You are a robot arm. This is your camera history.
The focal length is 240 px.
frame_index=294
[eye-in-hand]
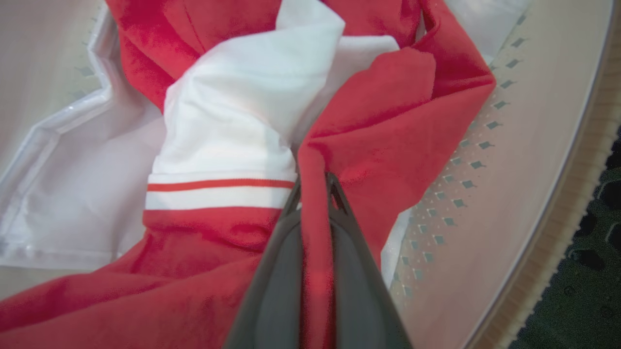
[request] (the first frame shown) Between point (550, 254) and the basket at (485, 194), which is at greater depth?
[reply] the basket at (485, 194)
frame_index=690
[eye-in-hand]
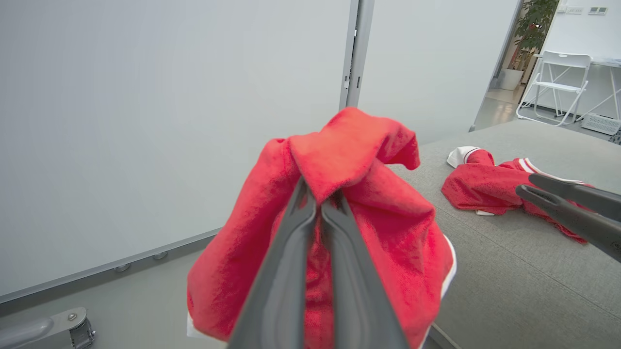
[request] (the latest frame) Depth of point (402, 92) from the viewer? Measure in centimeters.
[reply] 90.5 centimeters
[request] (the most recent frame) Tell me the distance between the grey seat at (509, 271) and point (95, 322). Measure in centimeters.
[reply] 83.4 centimeters
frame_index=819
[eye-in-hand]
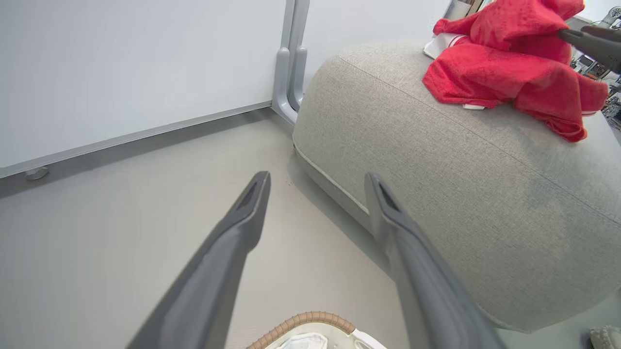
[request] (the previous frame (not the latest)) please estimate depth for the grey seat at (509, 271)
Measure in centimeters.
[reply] 35.1 centimeters
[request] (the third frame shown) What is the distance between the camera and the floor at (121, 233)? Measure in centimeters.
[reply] 43.1 centimeters
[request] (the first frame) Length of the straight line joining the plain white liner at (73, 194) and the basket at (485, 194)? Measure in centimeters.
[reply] 22.4 centimeters
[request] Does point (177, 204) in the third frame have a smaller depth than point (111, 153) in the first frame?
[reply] no
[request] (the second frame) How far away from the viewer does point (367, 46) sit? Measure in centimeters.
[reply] 72.1 centimeters
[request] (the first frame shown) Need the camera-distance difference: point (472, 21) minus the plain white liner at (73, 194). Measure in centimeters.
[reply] 4.5 centimeters
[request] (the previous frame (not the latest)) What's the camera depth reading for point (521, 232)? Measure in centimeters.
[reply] 37.3 centimeters
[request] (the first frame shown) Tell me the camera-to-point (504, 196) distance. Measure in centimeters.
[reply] 12.9 centimeters
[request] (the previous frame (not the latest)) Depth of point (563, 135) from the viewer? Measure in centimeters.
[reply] 80.9 centimeters
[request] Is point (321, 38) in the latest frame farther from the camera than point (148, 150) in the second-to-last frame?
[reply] yes
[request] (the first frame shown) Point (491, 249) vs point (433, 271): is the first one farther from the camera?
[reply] no
